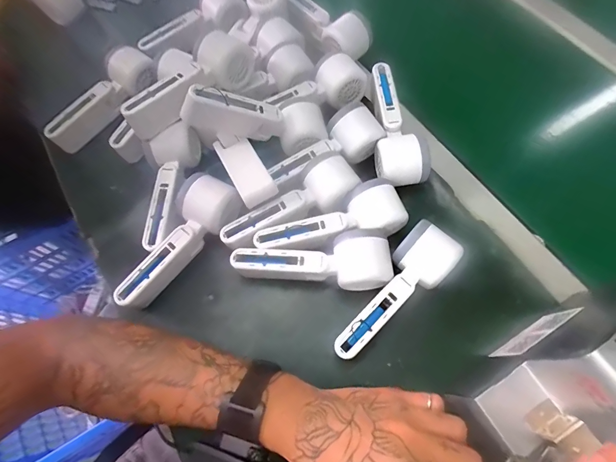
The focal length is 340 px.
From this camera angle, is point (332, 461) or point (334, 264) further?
point (334, 264)

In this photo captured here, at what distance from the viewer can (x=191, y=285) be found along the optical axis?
0.391 metres

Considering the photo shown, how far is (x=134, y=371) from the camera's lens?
0.940ft

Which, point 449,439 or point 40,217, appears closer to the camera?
point 449,439

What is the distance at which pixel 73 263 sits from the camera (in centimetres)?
88.2

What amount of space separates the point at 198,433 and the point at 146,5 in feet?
2.229

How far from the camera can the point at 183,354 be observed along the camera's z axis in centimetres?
29.8

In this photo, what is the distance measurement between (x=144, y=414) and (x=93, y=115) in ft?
1.215

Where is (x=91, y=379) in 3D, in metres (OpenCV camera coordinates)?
(-0.182, 0.125, 0.285)

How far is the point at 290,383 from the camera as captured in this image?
0.296 meters

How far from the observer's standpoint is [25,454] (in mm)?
672

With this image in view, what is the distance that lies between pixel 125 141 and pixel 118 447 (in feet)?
1.281

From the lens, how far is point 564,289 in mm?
368

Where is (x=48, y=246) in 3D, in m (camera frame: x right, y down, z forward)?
(-0.591, 0.035, 0.775)

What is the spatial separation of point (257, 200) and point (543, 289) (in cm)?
32.4

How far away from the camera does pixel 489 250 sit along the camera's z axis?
390 millimetres

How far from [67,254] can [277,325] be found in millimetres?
720

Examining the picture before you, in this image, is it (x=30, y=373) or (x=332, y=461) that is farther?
(x=30, y=373)

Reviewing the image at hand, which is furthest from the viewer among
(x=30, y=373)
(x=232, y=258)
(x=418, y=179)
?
(x=418, y=179)

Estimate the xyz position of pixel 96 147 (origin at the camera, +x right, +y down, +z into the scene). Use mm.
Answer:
(-304, -120, 487)

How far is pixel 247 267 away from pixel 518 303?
296mm

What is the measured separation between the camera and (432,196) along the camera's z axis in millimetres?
418

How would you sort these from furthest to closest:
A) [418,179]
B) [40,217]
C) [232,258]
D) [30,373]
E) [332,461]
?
[40,217]
[418,179]
[232,258]
[30,373]
[332,461]
